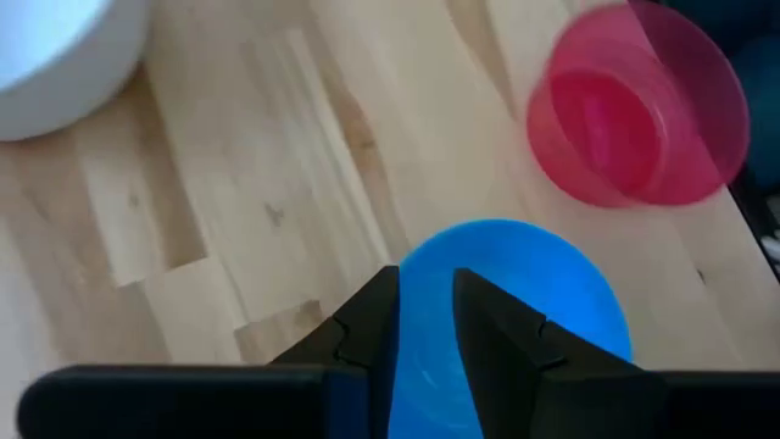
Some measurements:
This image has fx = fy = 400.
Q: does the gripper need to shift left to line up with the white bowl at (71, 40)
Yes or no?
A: yes
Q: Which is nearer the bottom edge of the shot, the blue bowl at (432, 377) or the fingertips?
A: the blue bowl at (432, 377)
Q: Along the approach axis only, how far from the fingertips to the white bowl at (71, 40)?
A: around 7.4 centimetres
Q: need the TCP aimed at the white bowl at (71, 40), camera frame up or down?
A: up
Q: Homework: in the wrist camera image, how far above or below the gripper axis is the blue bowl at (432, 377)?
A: down 8.6 centimetres
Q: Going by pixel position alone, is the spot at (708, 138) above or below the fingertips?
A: above
